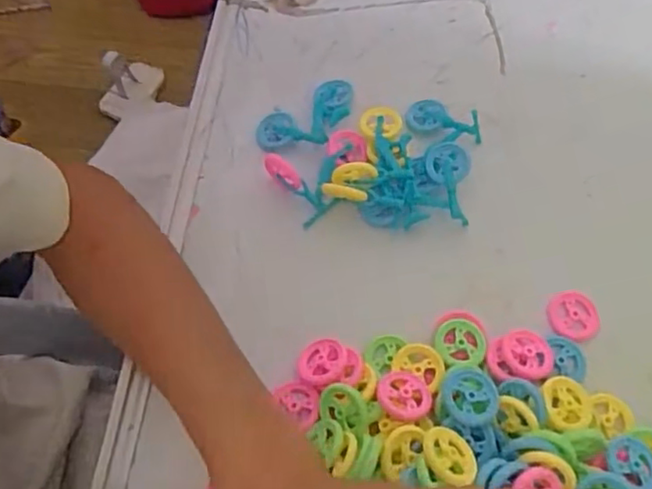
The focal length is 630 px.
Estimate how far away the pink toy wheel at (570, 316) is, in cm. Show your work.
Edge pixels: (547, 317), (599, 317)
Physical size ≈ 3.2 cm
Size in the image = 599 − 547 = 52 px
Depth = focal length × physical size / size in the image = 630 × 3.2 / 52 = 38.8 cm
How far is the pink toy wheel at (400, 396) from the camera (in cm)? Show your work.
Edge pixels: (376, 396), (432, 396)
Physical size ≈ 3.1 cm
Size in the image = 432 − 376 = 56 px
Depth = focal length × physical size / size in the image = 630 × 3.1 / 56 = 34.9 cm
